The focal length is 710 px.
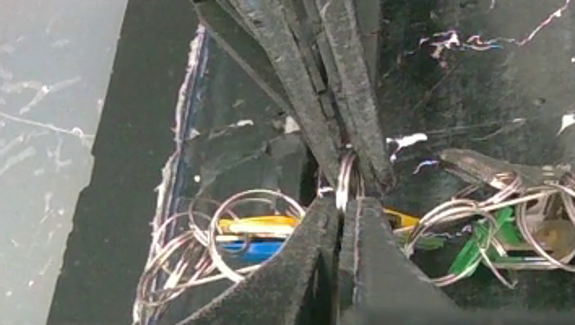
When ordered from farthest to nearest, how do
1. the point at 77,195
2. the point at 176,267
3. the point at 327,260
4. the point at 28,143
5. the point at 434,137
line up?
1. the point at 28,143
2. the point at 77,195
3. the point at 176,267
4. the point at 434,137
5. the point at 327,260

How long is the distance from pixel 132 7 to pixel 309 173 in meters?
0.164

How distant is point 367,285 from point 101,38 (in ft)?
1.079

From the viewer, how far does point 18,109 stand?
403 millimetres

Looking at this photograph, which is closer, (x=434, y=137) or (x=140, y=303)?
(x=434, y=137)

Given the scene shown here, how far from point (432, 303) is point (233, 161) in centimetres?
22.5

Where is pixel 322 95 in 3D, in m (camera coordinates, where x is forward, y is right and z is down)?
(0.152, 0.008, -0.015)

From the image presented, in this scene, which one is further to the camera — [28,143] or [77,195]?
[28,143]

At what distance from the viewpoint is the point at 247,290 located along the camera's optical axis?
0.313 ft

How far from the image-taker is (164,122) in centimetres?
33.7

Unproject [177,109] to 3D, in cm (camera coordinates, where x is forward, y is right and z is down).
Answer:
(33.5, -4.9, -2.5)

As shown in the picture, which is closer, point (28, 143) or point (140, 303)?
point (140, 303)

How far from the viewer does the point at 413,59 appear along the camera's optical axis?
0.279 metres

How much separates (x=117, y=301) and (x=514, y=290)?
166 millimetres

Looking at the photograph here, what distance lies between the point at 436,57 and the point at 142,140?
0.477 feet

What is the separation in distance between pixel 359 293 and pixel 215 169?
22.3 centimetres

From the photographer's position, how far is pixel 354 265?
4.10 inches

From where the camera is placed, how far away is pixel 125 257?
31.4 cm

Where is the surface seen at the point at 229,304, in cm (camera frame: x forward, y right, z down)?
(9.1, -0.7, 1.8)

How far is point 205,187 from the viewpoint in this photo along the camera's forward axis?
31.1 cm

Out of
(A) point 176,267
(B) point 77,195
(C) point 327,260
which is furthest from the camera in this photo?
(B) point 77,195

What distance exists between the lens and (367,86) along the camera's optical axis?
15.1 cm

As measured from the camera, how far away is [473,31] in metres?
0.270
